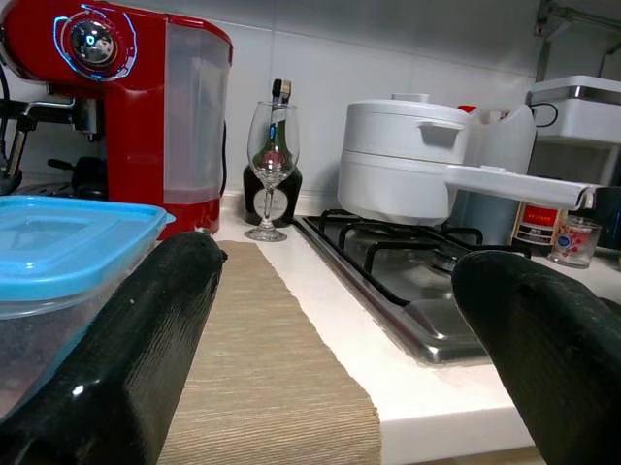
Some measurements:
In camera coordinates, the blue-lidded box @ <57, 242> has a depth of 21.6 cm.
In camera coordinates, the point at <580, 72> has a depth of 87.1 cm.
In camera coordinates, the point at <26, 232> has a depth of 23.0 cm.
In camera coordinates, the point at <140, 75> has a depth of 45.3 cm.
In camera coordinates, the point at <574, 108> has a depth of 74.8 cm.
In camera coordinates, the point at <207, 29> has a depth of 46.9 cm.
